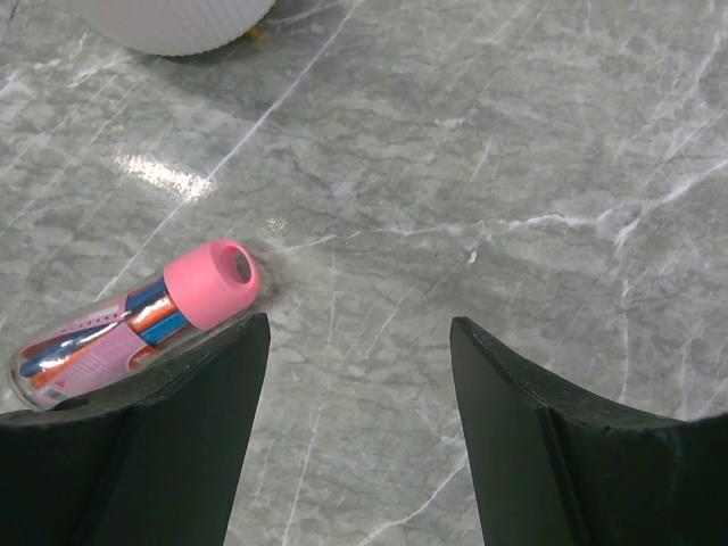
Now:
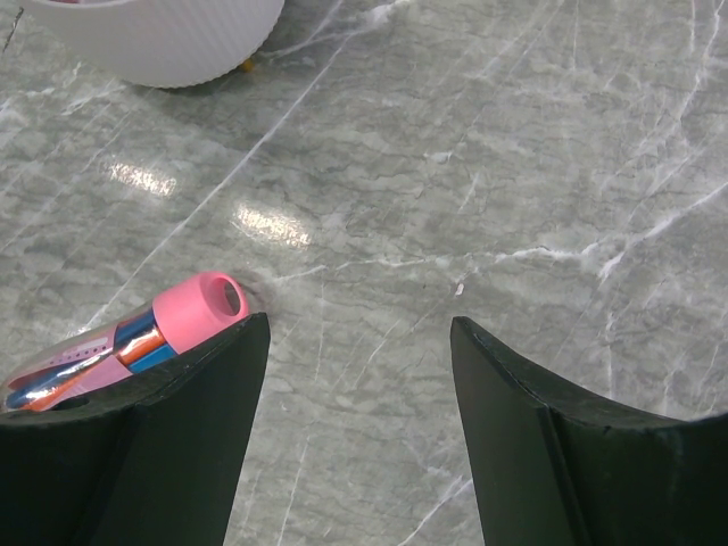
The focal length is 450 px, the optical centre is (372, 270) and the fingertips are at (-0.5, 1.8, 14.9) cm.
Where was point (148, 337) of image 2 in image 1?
[160, 305]
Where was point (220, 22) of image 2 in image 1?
out of view
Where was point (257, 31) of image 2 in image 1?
out of view
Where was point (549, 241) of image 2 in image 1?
[564, 208]
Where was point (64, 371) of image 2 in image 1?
[76, 339]
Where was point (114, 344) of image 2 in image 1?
[125, 311]
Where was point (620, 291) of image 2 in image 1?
[636, 258]
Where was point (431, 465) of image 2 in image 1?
[445, 434]
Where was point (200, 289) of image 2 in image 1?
[211, 257]
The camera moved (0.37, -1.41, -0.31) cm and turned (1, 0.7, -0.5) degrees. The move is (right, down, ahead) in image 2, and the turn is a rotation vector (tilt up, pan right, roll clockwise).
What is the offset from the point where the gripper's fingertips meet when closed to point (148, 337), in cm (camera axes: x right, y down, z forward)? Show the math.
In image 1: (160, 305)
Lens distortion: small
Without the rotation = (160, 305) rotated by (-1, -0.7, 0.5) degrees = (153, 311)
Parallax in y = 311 - 337 = -26 px
Pixels from centre = 311 - 270 = 41 px
Depth = (focal length * move down - pixels from centre * move ahead) / parallax = (450 * (-1.41) - 41 * (-0.31)) / (-26) = (-634.5 - (-12.71)) / (-26) = -621.79 / (-26) = 23.9 cm
Right of the camera = (x - centre x) * depth / focal length = (148 - 372) * 23.9 / 450 = -11.9 cm
Down from the camera = (y - centre y) * depth / focal length = (337 - 270) * 23.9 / 450 = 3.6 cm
Offset = (right, down, depth) - fingertips = (-11.9, 3.6, 23.9) - (-0.5, 1.8, 14.9) = (-11.4, 1.8, 9.0) cm
Between the fingers? no
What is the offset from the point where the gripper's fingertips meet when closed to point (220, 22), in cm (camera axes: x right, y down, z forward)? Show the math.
In image 1: out of view, so can't triangulate
Depth ~ 22.7 cm
Right of the camera ~ -7.8 cm
Down from the camera ~ -12.7 cm
Offset = (right, down, depth) - fingertips = (-7.8, -12.7, 22.7) - (-0.5, 1.8, 14.9) = (-7.3, -14.5, 7.8) cm
Between the fingers? no
